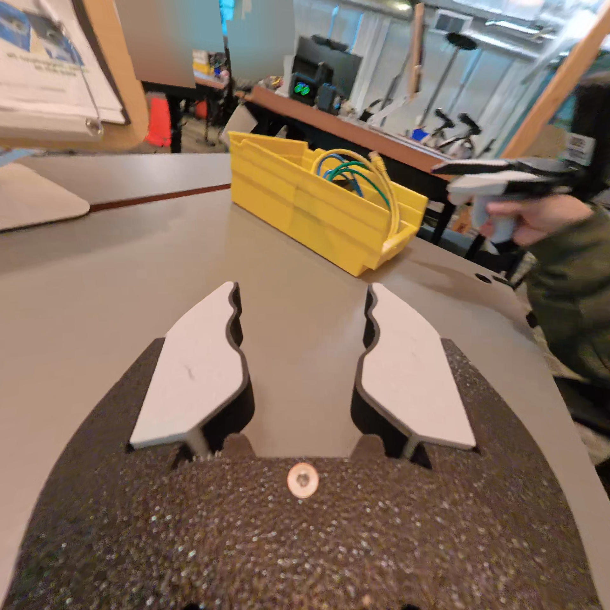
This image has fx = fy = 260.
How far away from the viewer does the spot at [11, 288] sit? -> 19.9 cm
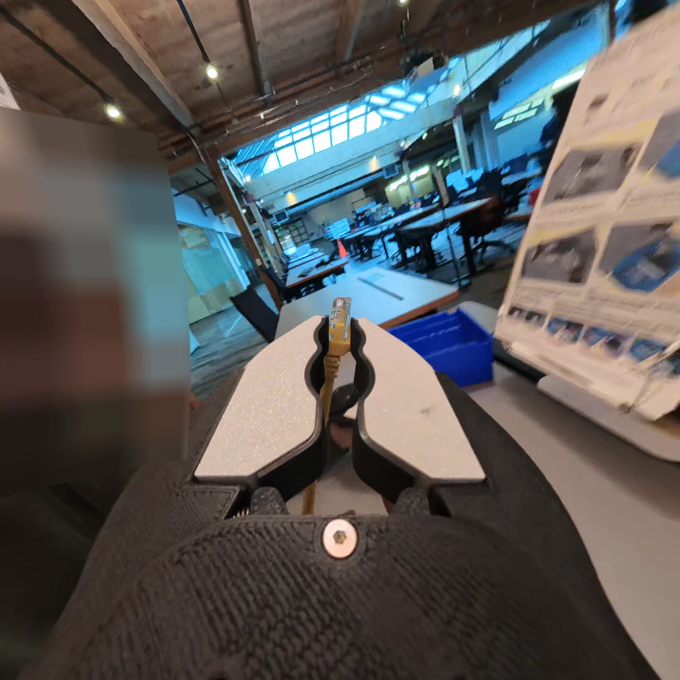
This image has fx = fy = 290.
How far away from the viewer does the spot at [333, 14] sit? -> 361.0 cm
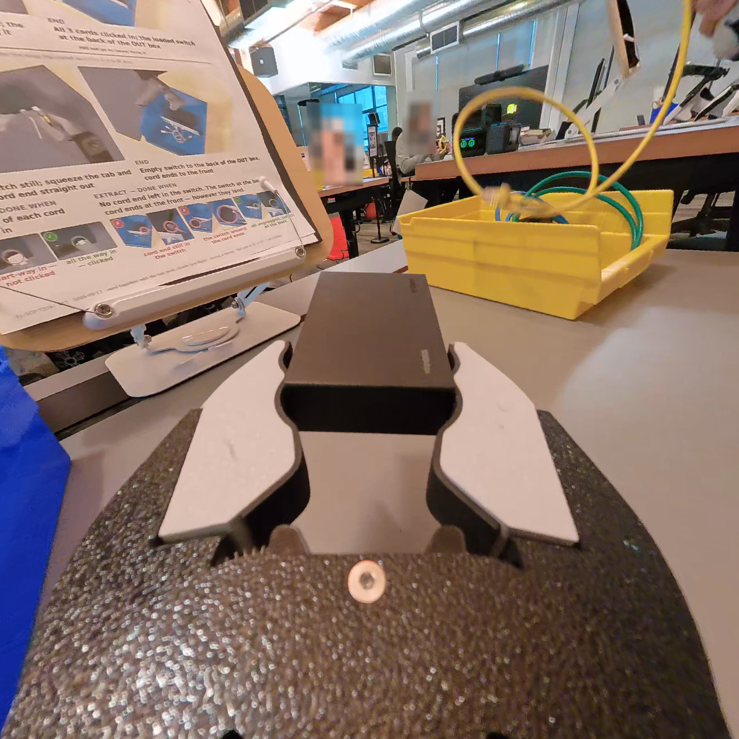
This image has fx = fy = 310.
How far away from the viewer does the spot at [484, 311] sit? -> 40.0 cm
